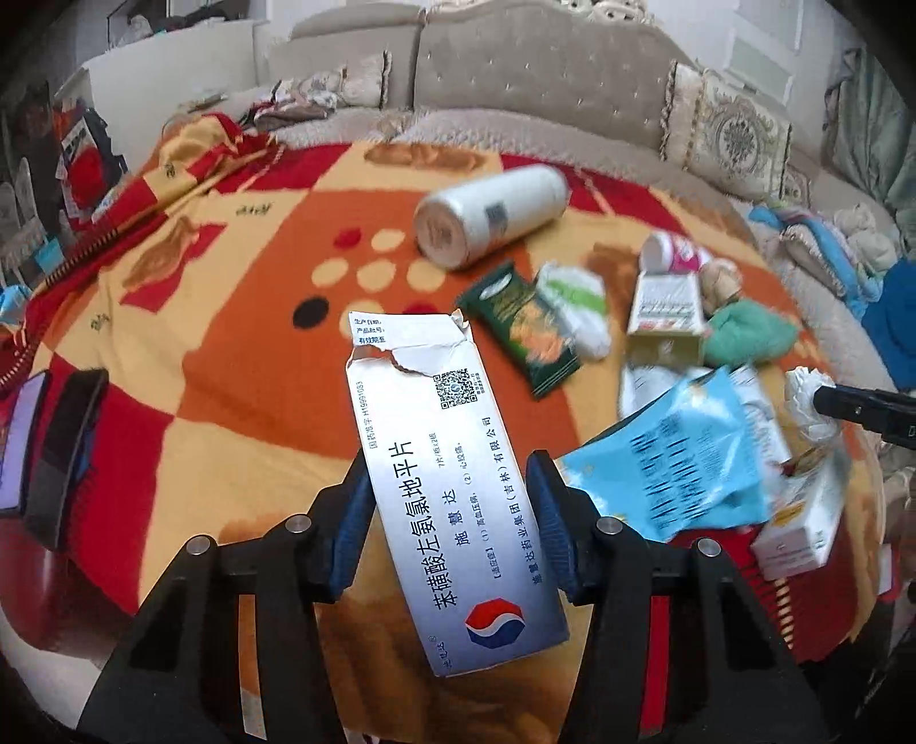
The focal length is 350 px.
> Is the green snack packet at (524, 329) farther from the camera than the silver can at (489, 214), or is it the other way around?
silver can
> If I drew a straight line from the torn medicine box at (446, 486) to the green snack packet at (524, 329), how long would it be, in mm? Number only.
137
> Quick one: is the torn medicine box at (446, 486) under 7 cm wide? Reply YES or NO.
YES
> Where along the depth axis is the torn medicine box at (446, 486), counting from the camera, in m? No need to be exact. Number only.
0.10
